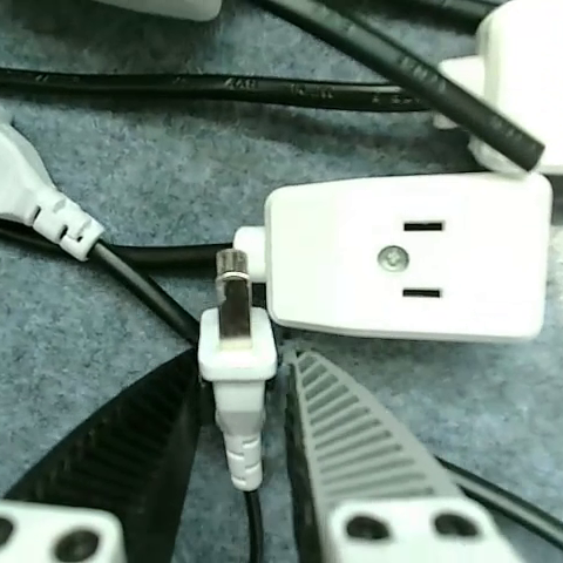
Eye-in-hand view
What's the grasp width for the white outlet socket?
0.030 meters.
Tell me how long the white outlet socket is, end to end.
0.054 meters.
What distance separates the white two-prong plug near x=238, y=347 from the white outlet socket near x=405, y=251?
0.038 meters.
